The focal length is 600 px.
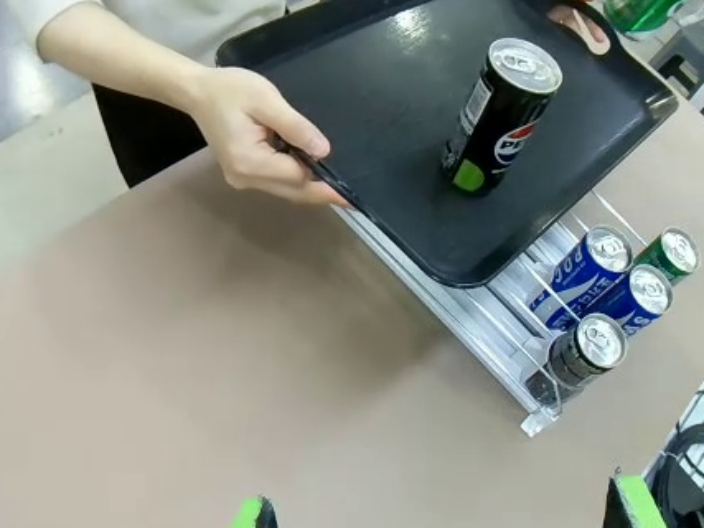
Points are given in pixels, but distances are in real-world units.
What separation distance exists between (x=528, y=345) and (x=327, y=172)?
0.29 metres

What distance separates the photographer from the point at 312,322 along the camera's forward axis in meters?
0.59

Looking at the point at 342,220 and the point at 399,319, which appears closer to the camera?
the point at 399,319

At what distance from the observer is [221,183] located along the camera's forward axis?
644 millimetres

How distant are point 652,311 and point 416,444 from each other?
255 millimetres

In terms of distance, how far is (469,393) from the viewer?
579mm

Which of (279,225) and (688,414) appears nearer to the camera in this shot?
(279,225)

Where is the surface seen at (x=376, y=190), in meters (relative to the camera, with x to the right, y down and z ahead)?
(0.020, -0.060, 0.488)

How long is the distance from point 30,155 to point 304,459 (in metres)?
1.54

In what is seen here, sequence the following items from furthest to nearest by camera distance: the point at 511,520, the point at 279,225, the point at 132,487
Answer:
the point at 279,225, the point at 511,520, the point at 132,487

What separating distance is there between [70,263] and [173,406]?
18.8 cm

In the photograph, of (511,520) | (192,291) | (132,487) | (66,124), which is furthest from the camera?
(66,124)

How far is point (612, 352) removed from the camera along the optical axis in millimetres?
486

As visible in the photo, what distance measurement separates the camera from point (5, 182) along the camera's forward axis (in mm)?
1566

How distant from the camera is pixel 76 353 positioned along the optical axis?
0.53 m

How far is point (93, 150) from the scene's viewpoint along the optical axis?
167.3 centimetres

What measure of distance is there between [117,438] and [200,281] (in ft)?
0.57

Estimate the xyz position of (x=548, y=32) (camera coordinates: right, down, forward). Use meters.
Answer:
(0.219, -0.270, 0.627)

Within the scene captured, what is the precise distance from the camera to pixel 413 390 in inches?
22.45

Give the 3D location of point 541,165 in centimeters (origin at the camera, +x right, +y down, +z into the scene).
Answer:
(17.3, -9.3, 52.9)

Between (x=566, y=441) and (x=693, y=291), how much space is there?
309 millimetres

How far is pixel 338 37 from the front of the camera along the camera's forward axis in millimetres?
571

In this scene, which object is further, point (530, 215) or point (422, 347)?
point (422, 347)
